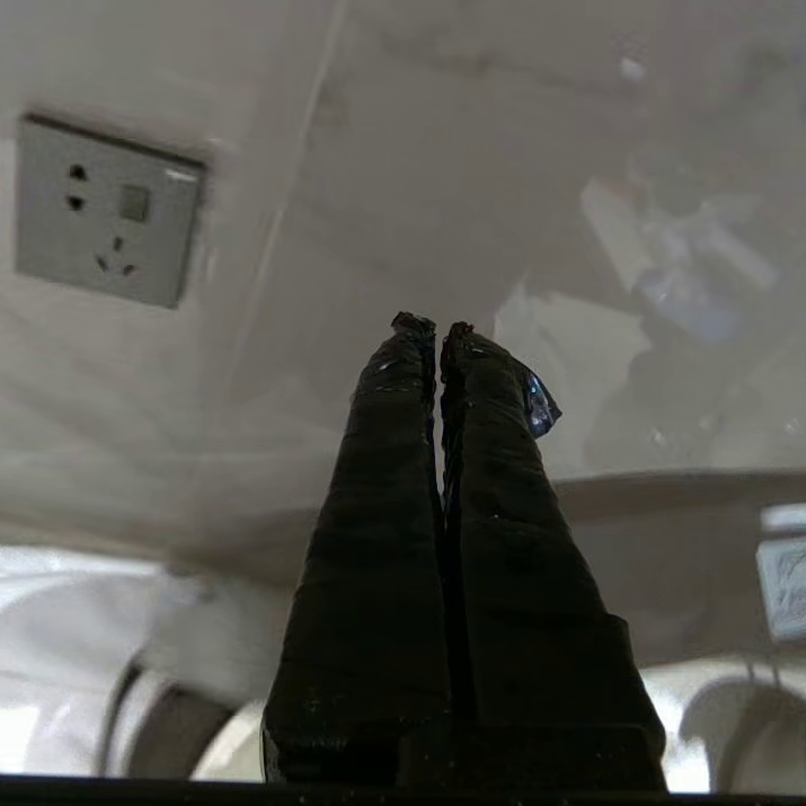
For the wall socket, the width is 9 cm.
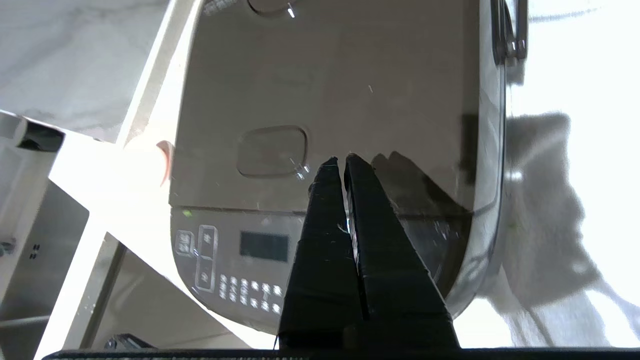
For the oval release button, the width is 3 cm.
